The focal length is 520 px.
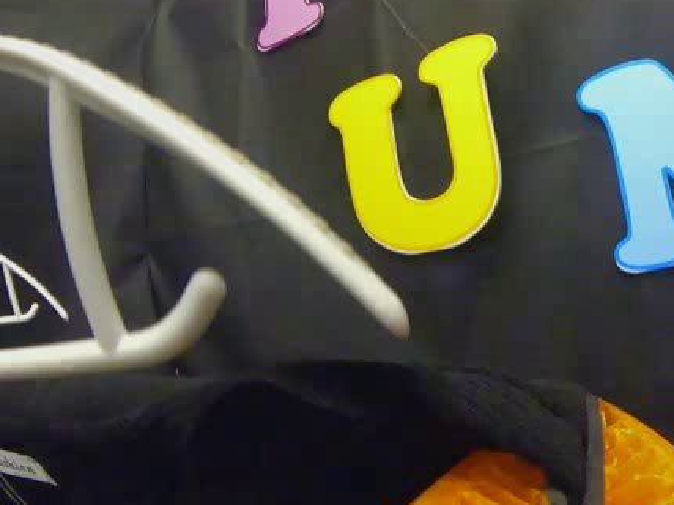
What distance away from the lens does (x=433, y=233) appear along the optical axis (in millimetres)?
670

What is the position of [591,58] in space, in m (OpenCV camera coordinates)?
(0.301, -0.277, 0.523)

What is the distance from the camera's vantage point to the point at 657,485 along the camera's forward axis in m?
0.08

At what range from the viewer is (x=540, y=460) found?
10.2 centimetres

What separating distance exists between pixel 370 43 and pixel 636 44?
0.42 m

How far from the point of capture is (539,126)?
0.57 meters

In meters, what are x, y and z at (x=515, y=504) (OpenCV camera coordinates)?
(0.030, 0.062, 0.092)

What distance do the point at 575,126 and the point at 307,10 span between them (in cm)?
57.3

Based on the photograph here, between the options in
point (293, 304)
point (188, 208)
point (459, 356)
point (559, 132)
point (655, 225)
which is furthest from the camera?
point (188, 208)

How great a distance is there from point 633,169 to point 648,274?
14.5 cm

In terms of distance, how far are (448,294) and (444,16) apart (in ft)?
1.50

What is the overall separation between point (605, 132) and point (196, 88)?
84.1cm

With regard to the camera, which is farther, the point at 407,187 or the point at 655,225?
the point at 407,187

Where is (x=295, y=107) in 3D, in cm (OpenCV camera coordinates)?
(-8.6, -26.9, 84.3)

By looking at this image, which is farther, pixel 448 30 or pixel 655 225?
pixel 448 30

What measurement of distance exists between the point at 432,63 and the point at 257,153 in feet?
1.22

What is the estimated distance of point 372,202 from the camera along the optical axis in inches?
29.02

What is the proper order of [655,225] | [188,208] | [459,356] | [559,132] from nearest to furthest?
[655,225] < [559,132] < [459,356] < [188,208]

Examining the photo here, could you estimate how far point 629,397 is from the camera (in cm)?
51.1

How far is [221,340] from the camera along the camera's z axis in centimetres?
90.3

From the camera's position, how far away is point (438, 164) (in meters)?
0.67

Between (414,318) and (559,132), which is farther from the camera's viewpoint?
(414,318)

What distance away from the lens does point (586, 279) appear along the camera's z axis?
1.767 ft
